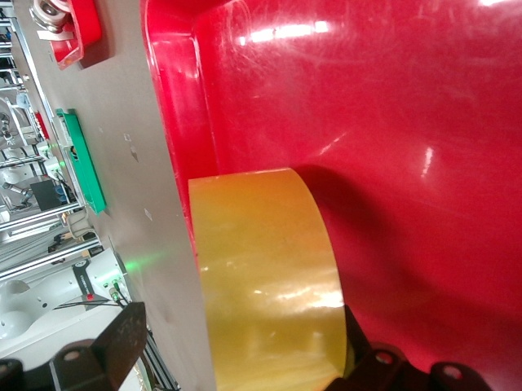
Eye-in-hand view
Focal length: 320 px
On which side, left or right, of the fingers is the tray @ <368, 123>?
right
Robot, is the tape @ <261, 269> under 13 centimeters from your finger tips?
yes
